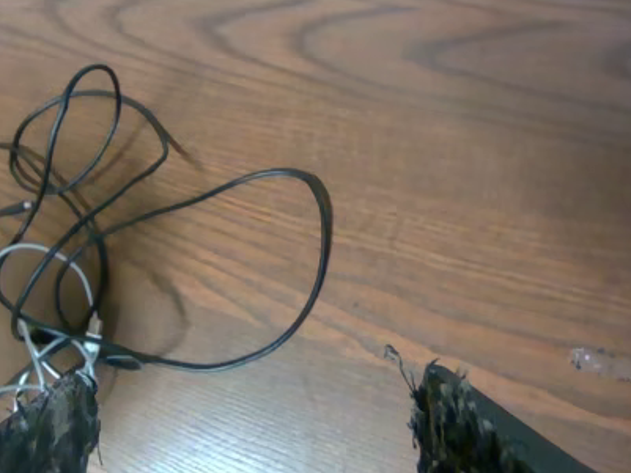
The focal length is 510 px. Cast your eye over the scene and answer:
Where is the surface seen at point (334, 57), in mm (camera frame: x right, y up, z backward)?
(15, 152, -440)

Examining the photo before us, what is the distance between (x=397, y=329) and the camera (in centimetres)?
37.5

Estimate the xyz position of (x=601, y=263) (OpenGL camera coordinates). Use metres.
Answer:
(0.187, -0.018, -0.367)

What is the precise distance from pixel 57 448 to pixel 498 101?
0.401 metres

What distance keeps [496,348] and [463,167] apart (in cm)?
13.2

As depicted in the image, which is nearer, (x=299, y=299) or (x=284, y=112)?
(x=299, y=299)

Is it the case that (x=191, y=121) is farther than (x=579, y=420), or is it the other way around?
(x=191, y=121)

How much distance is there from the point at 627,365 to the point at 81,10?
565 mm

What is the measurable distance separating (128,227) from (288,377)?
19.1 centimetres

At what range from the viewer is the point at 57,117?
0.474m

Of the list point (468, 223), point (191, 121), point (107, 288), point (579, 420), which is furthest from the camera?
point (191, 121)

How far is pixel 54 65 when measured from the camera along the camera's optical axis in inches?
19.46

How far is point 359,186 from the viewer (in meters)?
0.408

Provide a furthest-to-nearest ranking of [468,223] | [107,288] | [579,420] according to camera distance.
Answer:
[107,288], [468,223], [579,420]

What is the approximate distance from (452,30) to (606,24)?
0.106m

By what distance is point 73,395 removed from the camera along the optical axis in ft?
0.263

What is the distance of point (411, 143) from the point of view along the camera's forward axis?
0.409 metres

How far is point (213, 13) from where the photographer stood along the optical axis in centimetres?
47.5

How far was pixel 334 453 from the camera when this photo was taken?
1.182 feet

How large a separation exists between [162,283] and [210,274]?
1.67 inches

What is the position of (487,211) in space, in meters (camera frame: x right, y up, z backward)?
(0.121, 0.018, -0.387)

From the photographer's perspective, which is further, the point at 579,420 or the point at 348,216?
the point at 348,216

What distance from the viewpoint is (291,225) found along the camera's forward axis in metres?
0.408
